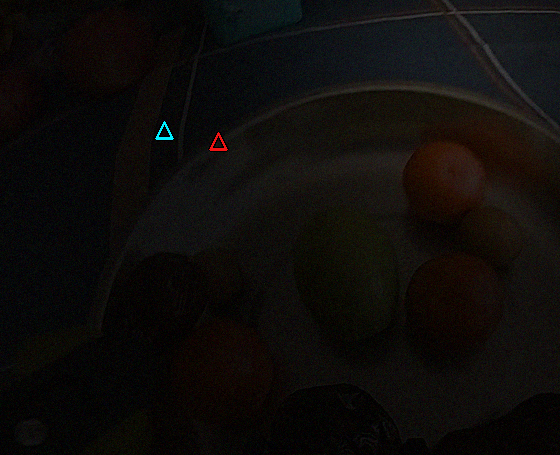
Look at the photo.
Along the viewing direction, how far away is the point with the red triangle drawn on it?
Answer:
Approximately 0.205 metres
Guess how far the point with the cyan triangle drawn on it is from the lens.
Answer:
Approximately 0.265 metres
